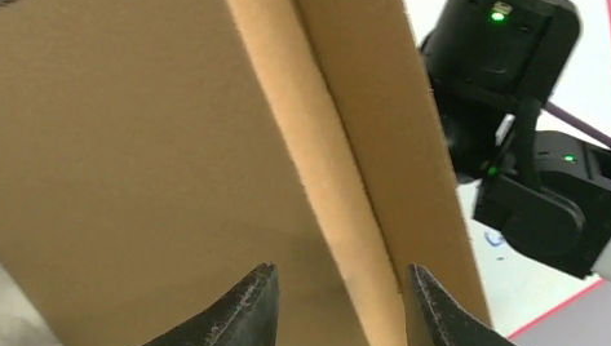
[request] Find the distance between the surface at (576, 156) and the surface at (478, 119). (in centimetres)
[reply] 6.3 centimetres
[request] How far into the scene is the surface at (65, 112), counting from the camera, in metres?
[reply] 0.159 metres
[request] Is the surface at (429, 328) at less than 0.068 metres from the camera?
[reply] No
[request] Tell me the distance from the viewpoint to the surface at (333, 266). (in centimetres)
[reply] 15.3 centimetres
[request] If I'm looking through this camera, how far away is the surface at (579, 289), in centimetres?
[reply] 64.9 centimetres
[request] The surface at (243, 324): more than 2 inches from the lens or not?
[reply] Yes
